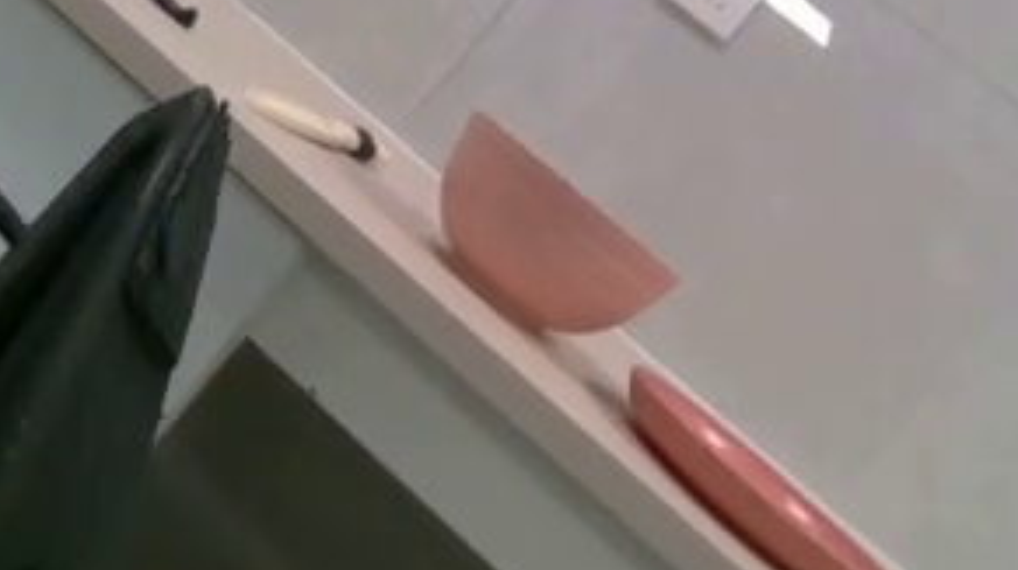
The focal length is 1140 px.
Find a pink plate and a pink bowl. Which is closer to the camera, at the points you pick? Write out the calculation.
Pink plate: pixel (725, 470), depth ≈ 49.5 cm
Pink bowl: pixel (547, 257), depth ≈ 55.1 cm
Depths: 49.5 < 55.1
Closer: pink plate
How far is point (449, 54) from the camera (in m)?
1.099
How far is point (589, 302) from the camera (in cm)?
55.4
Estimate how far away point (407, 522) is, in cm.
46.5
